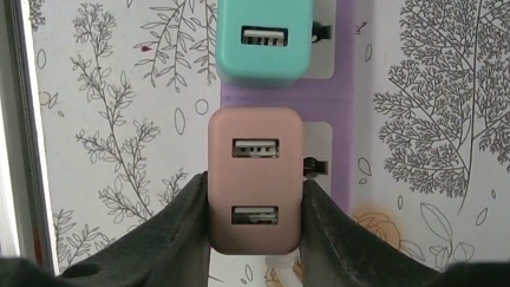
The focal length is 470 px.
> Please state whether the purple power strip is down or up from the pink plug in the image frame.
up
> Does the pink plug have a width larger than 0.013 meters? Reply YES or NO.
YES.
